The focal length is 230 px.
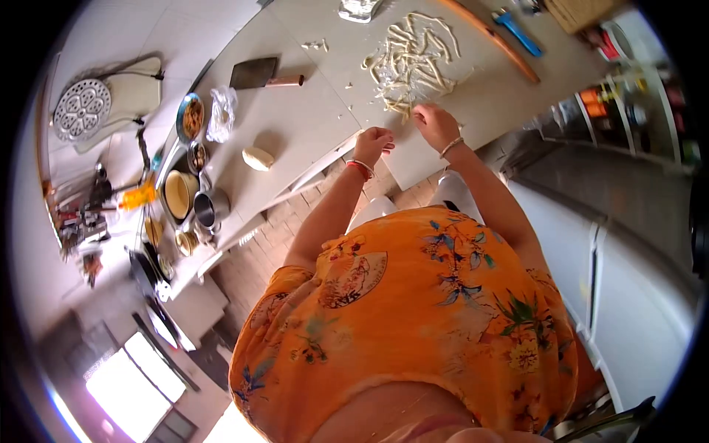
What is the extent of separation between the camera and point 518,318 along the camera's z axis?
173mm

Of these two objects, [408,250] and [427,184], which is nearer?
[408,250]

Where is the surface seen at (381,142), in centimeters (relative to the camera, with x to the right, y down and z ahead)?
(4.1, -16.6, 45.2)

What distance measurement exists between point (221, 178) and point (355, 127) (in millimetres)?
529

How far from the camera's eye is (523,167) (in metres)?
0.860

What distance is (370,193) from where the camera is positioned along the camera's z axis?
1305 mm

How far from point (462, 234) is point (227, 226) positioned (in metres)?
0.802

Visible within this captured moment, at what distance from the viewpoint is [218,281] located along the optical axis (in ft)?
7.580

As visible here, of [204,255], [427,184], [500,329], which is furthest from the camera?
[427,184]

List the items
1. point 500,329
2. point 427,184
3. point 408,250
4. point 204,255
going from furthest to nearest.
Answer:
point 427,184 > point 204,255 > point 408,250 > point 500,329

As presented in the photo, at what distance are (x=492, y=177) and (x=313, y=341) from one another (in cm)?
37.2

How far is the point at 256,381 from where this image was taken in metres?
0.158

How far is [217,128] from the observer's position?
576mm

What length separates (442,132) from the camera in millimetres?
380

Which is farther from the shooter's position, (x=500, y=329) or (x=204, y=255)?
(x=204, y=255)

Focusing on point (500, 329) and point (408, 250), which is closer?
point (500, 329)

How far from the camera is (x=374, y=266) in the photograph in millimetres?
234

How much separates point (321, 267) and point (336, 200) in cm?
18.5

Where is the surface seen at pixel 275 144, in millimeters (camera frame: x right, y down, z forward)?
(-253, -231, 608)

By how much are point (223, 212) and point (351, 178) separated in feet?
1.921

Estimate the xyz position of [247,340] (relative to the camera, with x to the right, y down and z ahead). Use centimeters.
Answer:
(-11.8, 12.2, 19.1)

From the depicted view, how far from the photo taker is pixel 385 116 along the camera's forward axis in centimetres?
50.8

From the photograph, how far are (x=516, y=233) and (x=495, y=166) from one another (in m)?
1.014
